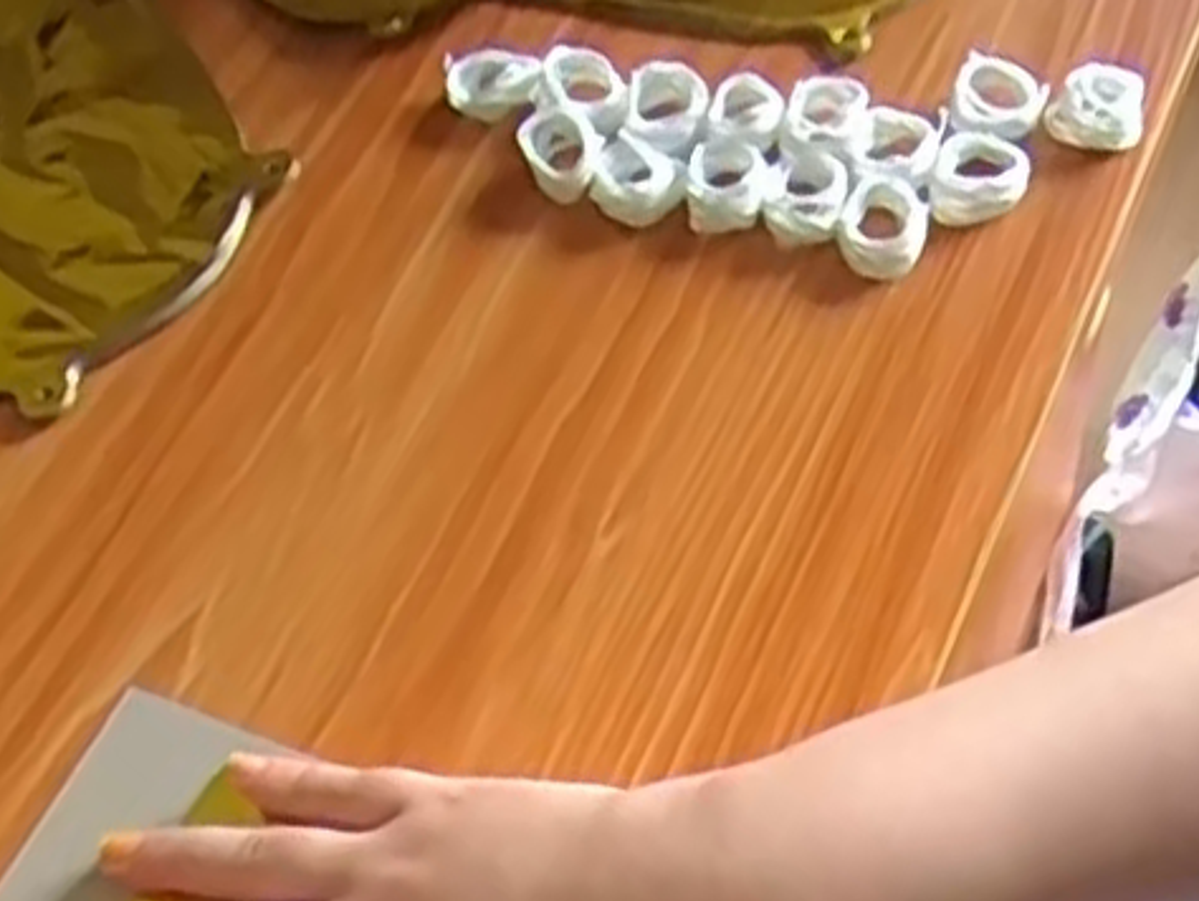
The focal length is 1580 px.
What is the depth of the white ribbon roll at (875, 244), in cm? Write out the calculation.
Endpoints: (882, 174), (882, 281)
Physical span ≈ 3.3 cm
Span in the image = 281 − 174 = 107 px
Depth = focal length × physical span ÷ span in the image = 1580 × 3.3 ÷ 107 = 48.7 cm
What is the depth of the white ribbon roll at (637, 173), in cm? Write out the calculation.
Endpoints: (597, 156), (680, 202)
Physical span ≈ 3.0 cm
Span in the image = √((680 − 597)² + (202 − 156)²) = 95 px
Depth = focal length × physical span ÷ span in the image = 1580 × 3.0 ÷ 95 = 49.9 cm
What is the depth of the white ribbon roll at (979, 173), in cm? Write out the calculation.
Endpoints: (928, 181), (1029, 181)
Physical span ≈ 3.2 cm
Span in the image = 1029 − 928 = 101 px
Depth = focal length × physical span ÷ span in the image = 1580 × 3.2 ÷ 101 = 50.1 cm
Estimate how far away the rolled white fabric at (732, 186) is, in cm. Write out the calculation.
Endpoints: (726, 137), (726, 233)
Physical span ≈ 3.0 cm
Span in the image = 233 − 137 = 96 px
Depth = focal length × physical span ÷ span in the image = 1580 × 3.0 ÷ 96 = 49.4 cm
